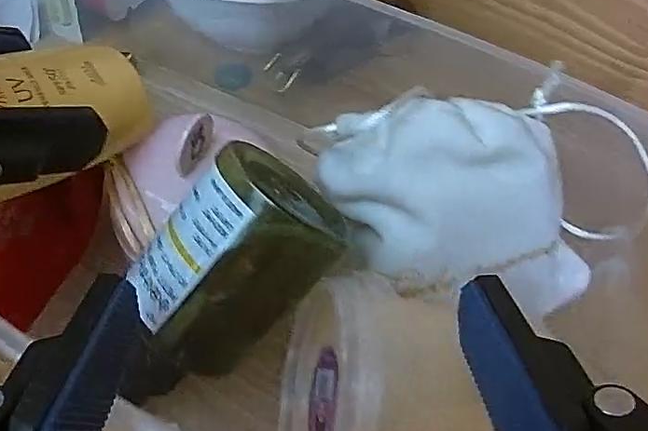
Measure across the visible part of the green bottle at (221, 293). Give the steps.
Physical size ≈ 3.8 cm
Opposite edges: (158, 230), (263, 335)
Apparent size = √((263 − 158)² + (335 − 230)²) = 148 px
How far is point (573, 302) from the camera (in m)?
0.198
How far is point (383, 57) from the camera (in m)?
0.207
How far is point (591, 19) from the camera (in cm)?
25.6
